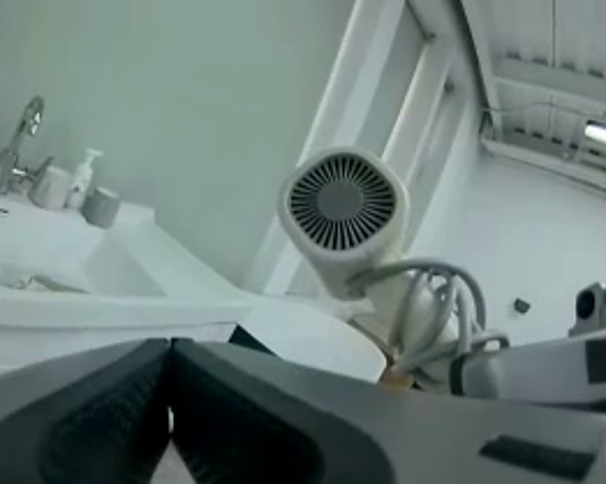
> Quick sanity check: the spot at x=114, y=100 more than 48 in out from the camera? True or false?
False
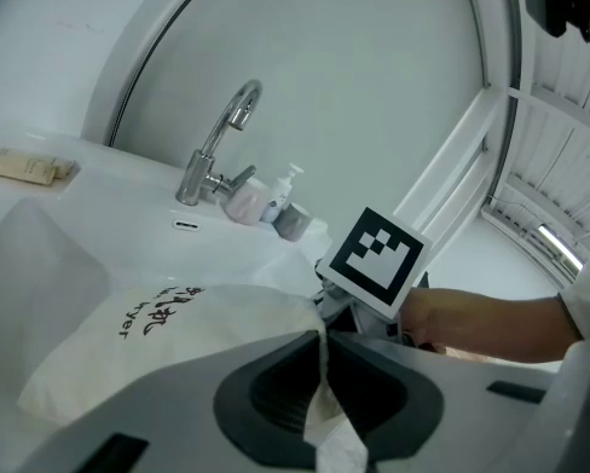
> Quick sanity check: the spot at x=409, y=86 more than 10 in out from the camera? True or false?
True
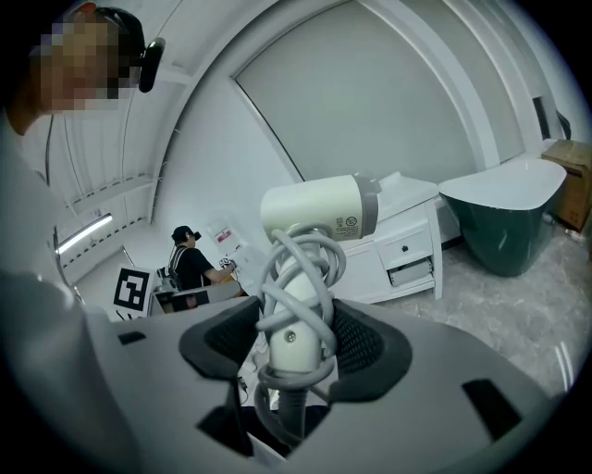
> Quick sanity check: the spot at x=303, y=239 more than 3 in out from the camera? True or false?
True
